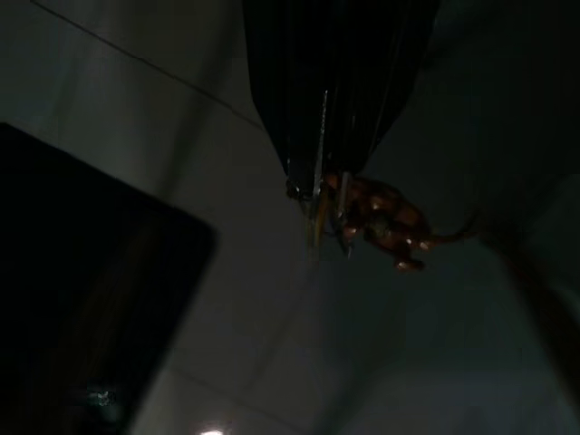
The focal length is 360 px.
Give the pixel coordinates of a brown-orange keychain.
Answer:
[385, 220]

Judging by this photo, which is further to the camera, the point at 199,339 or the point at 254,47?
the point at 199,339

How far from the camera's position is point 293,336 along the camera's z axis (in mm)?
799

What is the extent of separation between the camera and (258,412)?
854 mm

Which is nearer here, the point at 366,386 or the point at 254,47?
the point at 254,47

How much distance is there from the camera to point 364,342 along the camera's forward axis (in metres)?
0.79

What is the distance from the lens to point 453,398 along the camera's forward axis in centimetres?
80.8

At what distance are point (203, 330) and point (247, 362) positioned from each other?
0.412 feet

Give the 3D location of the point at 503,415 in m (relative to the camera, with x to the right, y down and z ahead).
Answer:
(0.484, 0.437, 0.808)

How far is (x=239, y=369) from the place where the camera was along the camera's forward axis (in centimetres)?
82.5

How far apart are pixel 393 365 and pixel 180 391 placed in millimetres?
501

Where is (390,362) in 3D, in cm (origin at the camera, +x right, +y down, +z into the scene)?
(22.3, 31.2, 80.1)

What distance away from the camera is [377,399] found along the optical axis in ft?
2.71

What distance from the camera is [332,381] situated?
0.82 meters

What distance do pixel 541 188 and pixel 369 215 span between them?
0.85 metres

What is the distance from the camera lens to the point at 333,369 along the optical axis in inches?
32.03

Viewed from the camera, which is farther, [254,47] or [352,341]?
[352,341]

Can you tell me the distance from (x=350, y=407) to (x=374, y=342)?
18.0 centimetres
